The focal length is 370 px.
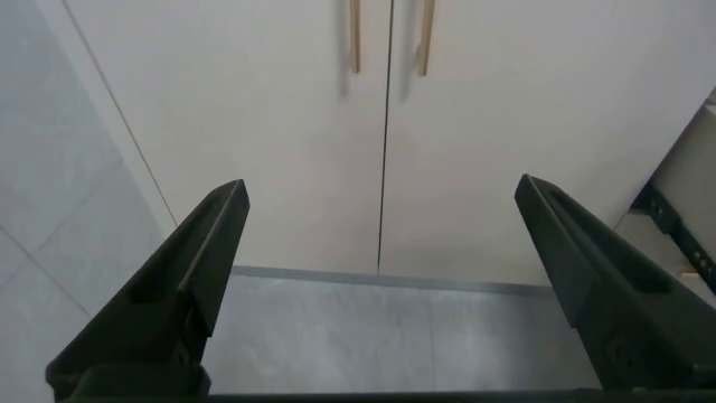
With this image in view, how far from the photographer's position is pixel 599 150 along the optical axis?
488 mm

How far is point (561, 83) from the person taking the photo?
0.431 metres

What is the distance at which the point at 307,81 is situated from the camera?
463 mm

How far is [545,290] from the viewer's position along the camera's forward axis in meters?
0.798

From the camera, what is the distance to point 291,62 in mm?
448

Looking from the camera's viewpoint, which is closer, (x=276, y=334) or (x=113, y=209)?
(x=113, y=209)

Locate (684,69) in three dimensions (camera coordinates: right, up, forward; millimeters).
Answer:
(382, 162, 404)

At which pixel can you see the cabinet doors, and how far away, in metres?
[385,112], 0.484 metres

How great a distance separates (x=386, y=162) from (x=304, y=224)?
201 mm

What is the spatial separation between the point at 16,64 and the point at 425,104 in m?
0.494

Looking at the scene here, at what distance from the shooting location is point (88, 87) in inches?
19.86

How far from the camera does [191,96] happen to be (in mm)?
496

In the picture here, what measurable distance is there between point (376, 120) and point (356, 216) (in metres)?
0.192

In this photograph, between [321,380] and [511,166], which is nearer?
[511,166]

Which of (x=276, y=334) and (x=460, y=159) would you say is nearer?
(x=460, y=159)

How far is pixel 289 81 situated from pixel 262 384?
1.840 ft

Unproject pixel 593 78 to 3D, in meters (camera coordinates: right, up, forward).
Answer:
(0.287, 0.157, 0.422)

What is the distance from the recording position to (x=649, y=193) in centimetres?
52.5
